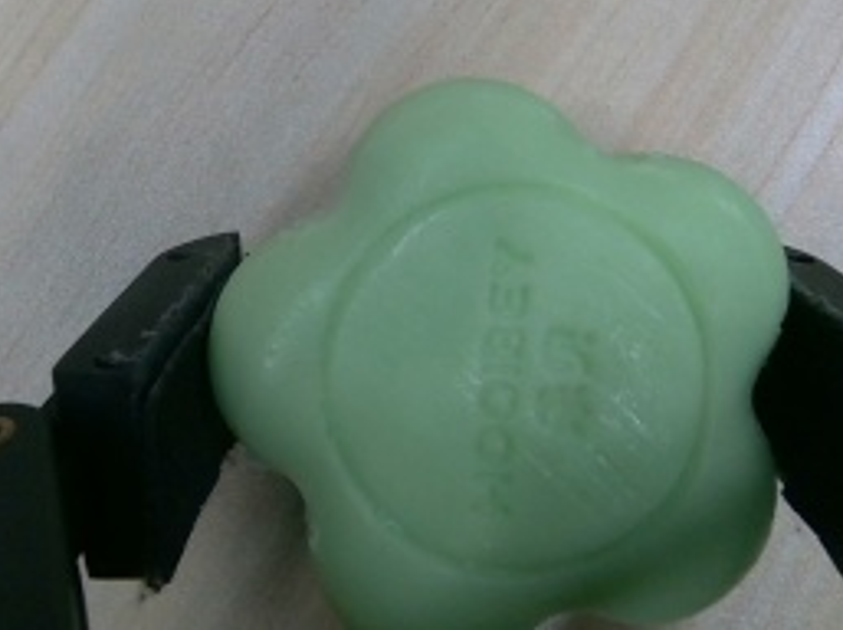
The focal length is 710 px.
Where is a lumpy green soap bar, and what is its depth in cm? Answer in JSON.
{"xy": [490, 342], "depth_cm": 6.0}
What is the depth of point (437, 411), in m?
0.060
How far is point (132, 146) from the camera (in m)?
0.110
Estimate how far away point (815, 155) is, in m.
0.107
